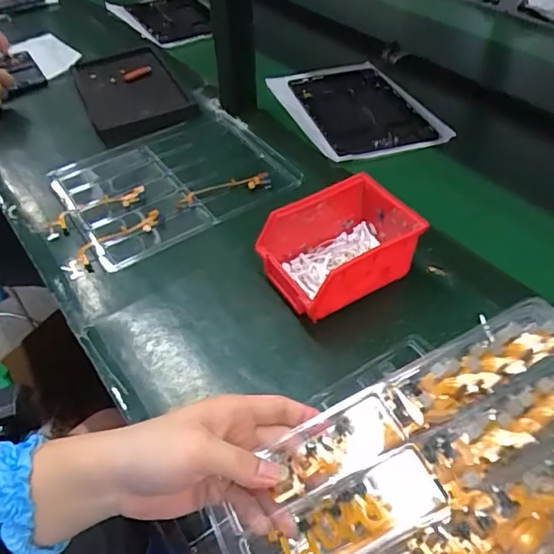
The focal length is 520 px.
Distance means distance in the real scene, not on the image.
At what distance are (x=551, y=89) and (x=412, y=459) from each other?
104.2cm

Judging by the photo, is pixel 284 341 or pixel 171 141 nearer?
pixel 284 341

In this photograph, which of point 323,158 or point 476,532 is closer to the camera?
point 476,532

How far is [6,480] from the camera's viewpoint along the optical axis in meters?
0.326

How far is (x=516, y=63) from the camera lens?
109.4cm

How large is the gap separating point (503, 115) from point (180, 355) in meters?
0.666

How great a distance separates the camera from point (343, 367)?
0.473m

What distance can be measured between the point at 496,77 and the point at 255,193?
726mm

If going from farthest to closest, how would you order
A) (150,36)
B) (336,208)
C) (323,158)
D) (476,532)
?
(150,36) > (323,158) > (336,208) > (476,532)

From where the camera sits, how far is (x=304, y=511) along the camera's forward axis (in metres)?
0.319

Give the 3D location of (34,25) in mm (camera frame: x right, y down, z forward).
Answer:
(-642, -666, 1377)

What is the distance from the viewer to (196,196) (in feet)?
2.222

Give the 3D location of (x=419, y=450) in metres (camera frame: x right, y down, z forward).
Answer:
(0.090, 0.109, 0.328)

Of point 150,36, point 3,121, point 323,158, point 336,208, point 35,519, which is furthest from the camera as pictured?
point 150,36

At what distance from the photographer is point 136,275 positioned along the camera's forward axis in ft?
1.939

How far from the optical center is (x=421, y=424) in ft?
1.108

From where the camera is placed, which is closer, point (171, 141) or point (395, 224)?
point (395, 224)

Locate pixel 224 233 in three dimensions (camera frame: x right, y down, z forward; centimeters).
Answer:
(-6.3, -5.3, 62.8)

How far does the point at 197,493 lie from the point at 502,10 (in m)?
1.281

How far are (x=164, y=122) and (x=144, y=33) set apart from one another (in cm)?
48.1

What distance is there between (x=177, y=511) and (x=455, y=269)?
1.232 ft

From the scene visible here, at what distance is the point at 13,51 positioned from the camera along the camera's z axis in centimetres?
112.2

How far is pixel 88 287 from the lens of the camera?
588mm
